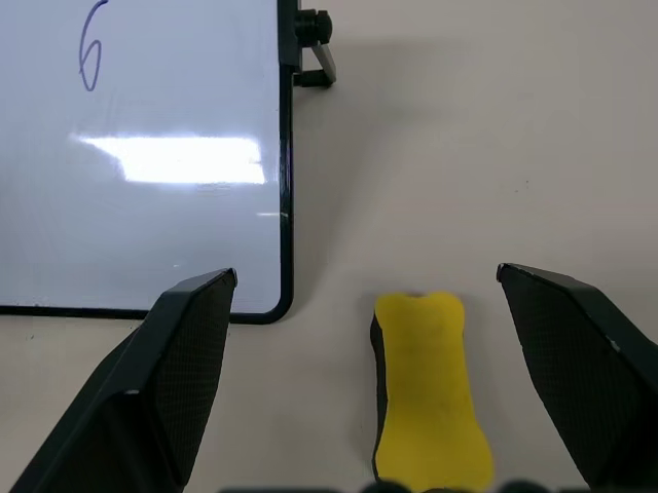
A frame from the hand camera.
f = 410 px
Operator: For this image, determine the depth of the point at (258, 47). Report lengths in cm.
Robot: 15.7 centimetres.
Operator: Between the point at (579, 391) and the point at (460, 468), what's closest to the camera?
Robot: The point at (579, 391).
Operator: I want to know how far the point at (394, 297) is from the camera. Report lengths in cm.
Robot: 15.7 centimetres.
